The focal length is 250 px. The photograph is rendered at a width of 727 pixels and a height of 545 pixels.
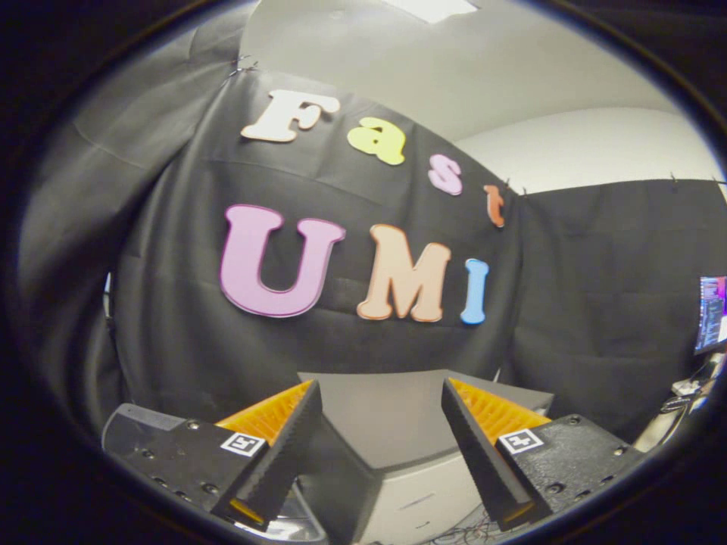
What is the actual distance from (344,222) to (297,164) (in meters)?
0.193

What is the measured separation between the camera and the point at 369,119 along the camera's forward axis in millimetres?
601

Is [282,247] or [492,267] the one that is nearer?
[282,247]

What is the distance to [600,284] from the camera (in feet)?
2.406

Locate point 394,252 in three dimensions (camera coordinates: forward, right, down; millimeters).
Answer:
(567, 72, -53)

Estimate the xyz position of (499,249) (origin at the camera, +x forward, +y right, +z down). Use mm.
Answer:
(798, 487, -101)

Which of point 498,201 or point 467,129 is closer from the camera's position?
point 498,201

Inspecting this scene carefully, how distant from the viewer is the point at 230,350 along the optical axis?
0.417m

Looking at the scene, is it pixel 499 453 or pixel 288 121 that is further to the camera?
pixel 288 121

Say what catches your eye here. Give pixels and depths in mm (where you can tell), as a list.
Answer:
- lit monitor [716, 312]
- black cloth wall [200, 318]: 401 mm

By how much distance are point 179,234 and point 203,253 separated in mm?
76

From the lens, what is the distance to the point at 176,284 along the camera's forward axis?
38.7 centimetres

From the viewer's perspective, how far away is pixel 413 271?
580 millimetres

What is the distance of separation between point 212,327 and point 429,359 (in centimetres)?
52.6

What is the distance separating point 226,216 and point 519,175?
159.1 cm

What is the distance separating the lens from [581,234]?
2.773ft

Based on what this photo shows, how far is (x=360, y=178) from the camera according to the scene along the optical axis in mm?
563

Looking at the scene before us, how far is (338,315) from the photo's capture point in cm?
50.9
